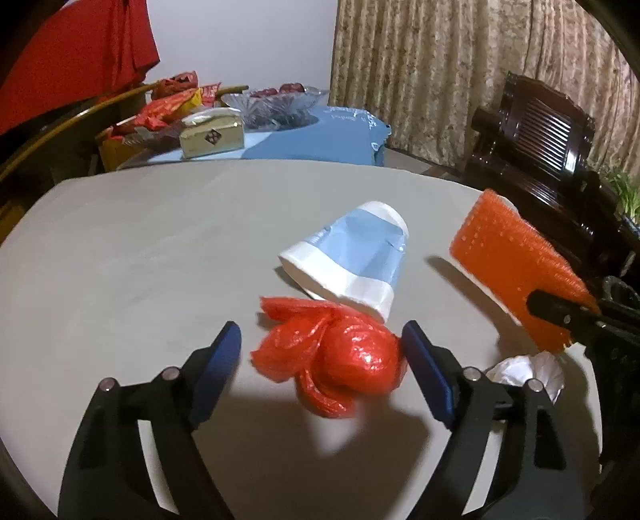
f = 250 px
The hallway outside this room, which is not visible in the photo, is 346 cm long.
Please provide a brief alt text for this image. Black gripper jaws reach towards a paper cup, crumpled plastic and other discarded items on a pale tabletop.
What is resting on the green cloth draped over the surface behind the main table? The cloth behind the main table is blue rather than green, and a clear bowl holding dark red items rests on it.
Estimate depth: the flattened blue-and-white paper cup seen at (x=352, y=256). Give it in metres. 0.165
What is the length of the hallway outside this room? The hallway outside this room is 346 cm long.
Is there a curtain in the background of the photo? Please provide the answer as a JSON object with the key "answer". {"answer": "yes"}
